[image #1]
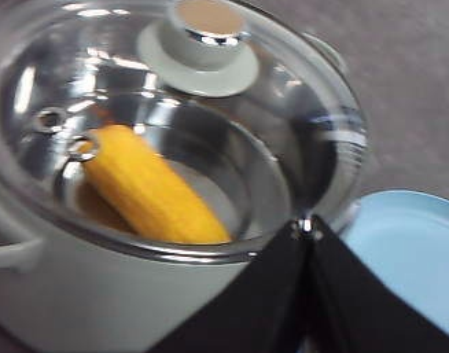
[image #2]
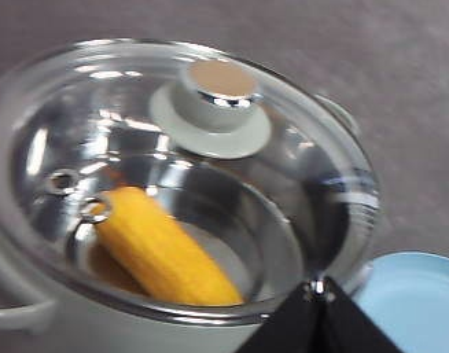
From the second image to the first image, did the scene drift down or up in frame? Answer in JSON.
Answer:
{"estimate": "up"}
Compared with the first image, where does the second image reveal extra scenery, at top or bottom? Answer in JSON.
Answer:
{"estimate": "top"}
